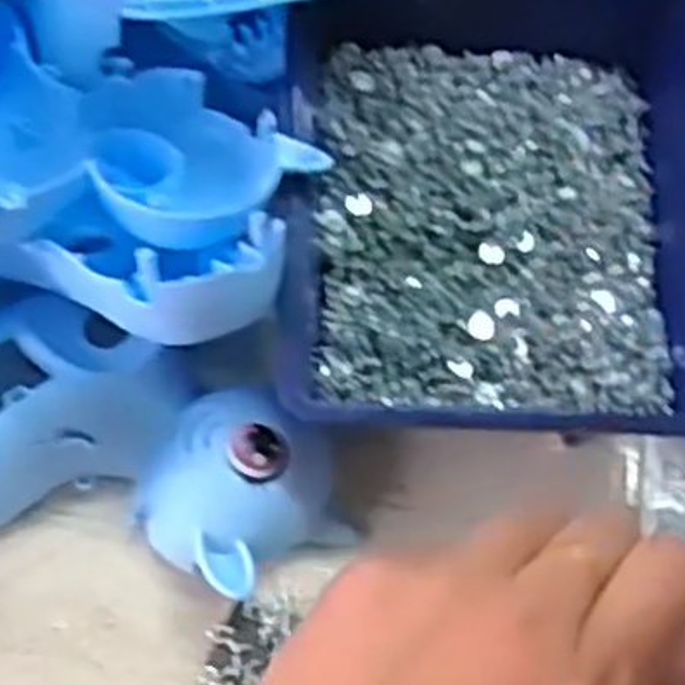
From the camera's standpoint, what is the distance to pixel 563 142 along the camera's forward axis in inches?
15.63

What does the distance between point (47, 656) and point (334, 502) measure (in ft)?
0.353

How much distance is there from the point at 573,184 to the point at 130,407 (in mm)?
171

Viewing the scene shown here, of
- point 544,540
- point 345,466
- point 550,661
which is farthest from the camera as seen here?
point 345,466

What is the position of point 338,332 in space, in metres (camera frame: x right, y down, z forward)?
(-0.002, -0.003, 0.367)

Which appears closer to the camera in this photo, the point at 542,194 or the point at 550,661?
the point at 550,661

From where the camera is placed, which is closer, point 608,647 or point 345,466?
point 608,647

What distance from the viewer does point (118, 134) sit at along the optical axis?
1.195 ft

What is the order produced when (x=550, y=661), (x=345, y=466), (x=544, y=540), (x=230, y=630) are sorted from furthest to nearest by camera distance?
(x=345, y=466)
(x=230, y=630)
(x=544, y=540)
(x=550, y=661)

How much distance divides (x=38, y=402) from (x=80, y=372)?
0.017m

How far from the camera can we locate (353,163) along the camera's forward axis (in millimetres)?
384

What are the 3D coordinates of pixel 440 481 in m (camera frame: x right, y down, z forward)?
(0.034, 0.049, 0.377)

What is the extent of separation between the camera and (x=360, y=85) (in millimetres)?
396

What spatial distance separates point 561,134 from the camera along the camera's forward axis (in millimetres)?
398

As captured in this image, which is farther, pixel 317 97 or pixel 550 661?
pixel 317 97

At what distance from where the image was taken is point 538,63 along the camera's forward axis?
40.5 cm

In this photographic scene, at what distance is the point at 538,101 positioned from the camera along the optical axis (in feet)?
1.317

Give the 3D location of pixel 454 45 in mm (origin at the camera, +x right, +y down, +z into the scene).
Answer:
(39, -103, 409)

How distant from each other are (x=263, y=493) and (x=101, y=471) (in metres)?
0.058

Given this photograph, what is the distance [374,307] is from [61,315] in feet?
0.346

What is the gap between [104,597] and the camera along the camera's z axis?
34.8 cm

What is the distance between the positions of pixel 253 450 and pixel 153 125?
0.112 metres

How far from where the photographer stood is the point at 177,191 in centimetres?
35.5
